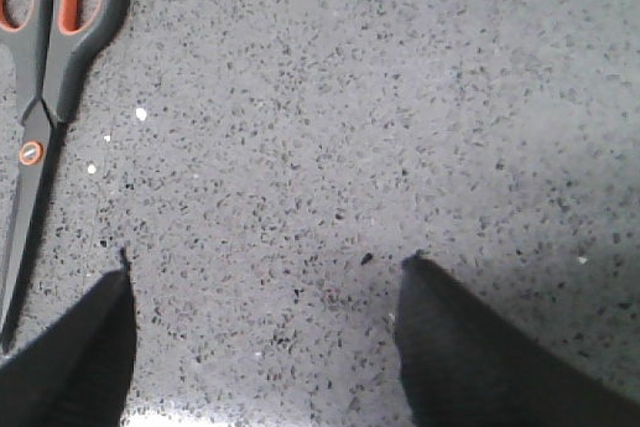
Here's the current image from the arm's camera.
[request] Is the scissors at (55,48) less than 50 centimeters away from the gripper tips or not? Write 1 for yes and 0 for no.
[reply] 1
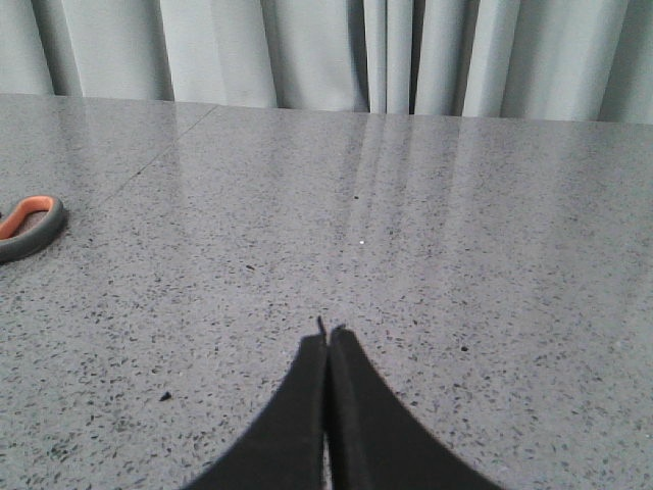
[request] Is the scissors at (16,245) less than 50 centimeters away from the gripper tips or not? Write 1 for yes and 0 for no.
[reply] 1
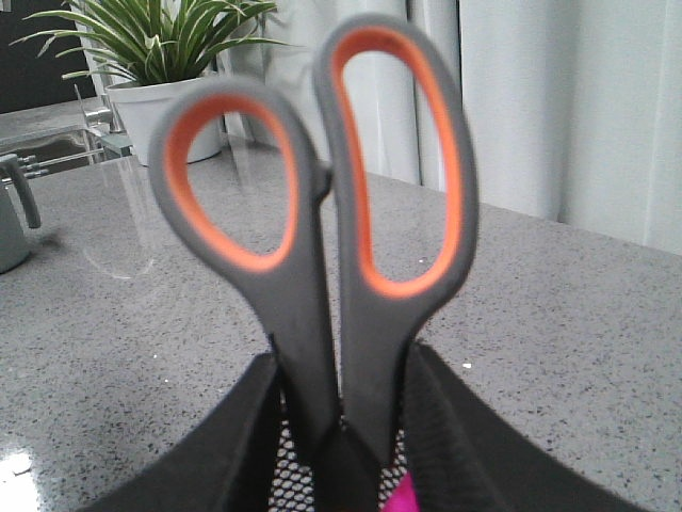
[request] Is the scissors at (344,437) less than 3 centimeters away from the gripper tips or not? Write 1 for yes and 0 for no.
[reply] 1
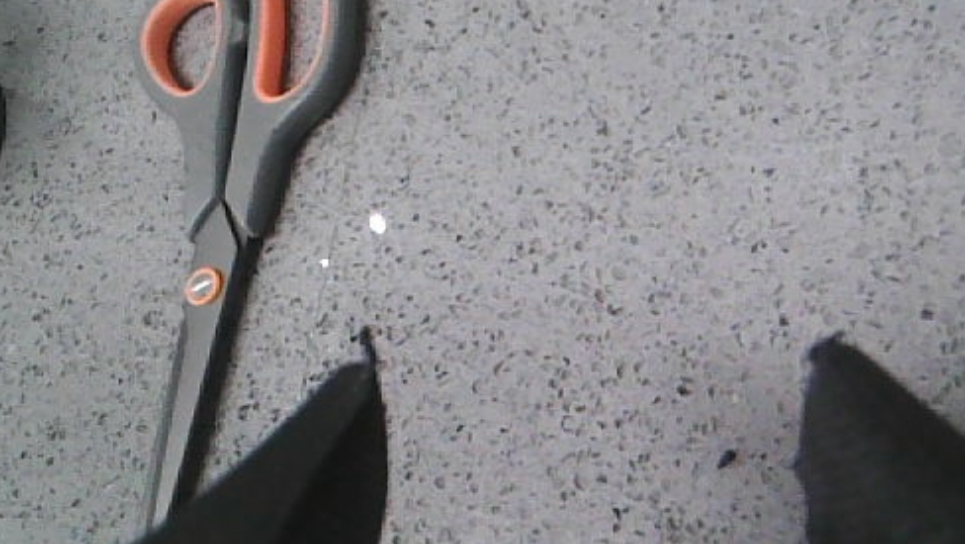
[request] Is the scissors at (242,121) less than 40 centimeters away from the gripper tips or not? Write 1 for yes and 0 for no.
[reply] 1
